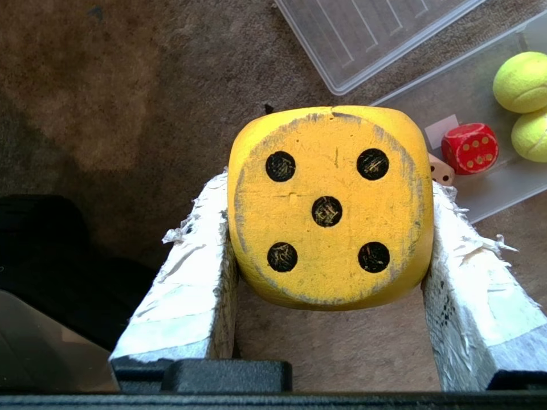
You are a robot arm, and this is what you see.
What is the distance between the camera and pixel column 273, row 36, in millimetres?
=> 436 mm
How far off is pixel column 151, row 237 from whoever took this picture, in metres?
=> 0.531 m
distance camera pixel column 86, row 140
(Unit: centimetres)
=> 49.5 cm
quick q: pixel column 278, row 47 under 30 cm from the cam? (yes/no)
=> no
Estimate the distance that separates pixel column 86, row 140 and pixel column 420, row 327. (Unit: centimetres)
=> 54.4 cm
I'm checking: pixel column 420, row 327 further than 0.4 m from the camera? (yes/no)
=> yes
